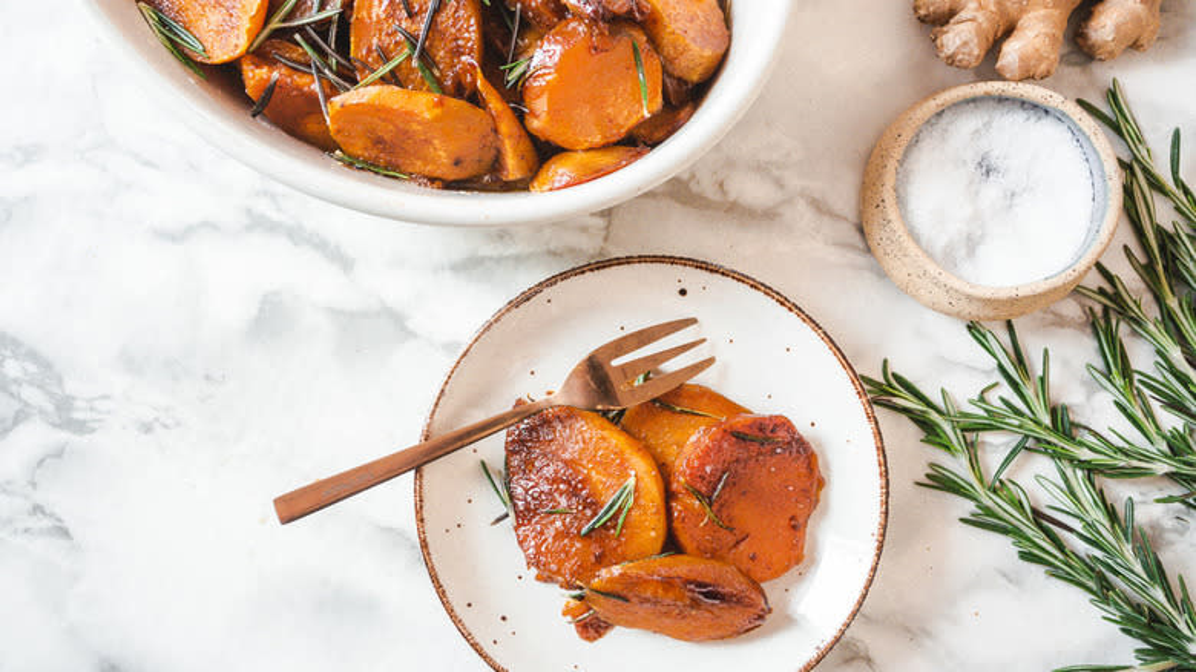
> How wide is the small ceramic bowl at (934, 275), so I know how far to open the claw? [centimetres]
8.8
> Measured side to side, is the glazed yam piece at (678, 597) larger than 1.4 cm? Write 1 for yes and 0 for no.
1
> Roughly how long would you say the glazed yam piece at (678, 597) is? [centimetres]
6.0
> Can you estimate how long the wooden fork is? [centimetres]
15.7
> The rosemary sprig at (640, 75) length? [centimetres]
2.2
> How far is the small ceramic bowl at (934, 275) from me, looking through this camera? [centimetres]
37.3
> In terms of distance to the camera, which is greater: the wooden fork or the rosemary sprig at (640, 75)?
wooden fork
